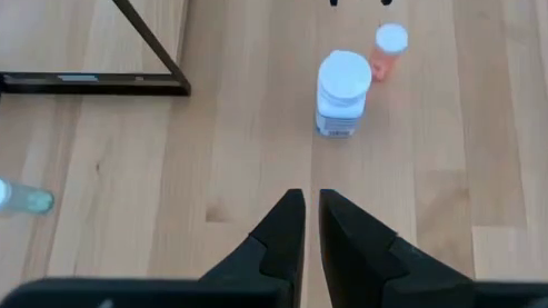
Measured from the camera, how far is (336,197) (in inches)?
3.96

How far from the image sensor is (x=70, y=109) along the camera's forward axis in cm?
36.7

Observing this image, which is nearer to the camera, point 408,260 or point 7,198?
point 408,260

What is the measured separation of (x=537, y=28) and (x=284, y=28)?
0.26 meters

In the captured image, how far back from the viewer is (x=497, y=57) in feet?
1.14

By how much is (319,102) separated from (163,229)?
18.1cm

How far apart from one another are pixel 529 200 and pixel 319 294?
20.3cm

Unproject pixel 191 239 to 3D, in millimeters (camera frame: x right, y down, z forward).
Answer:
(-74, 77, 327)

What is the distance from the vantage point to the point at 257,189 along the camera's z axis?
0.33 m

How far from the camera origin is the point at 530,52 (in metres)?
0.35

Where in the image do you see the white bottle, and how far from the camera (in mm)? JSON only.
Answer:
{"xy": [344, 92], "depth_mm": 263}

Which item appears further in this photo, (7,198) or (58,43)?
(58,43)

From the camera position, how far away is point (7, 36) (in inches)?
13.49

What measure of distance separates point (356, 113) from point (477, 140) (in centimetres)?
13.3

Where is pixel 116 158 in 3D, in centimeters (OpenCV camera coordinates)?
(-15.4, 0.4, 35.1)

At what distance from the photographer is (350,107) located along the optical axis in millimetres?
276

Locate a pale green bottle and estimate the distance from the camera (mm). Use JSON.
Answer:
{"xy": [9, 196], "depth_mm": 287}

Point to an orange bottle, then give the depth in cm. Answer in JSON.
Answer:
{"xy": [390, 51], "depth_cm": 29.1}

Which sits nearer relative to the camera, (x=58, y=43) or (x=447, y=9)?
(x=58, y=43)

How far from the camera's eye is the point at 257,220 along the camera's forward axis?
12.88 inches
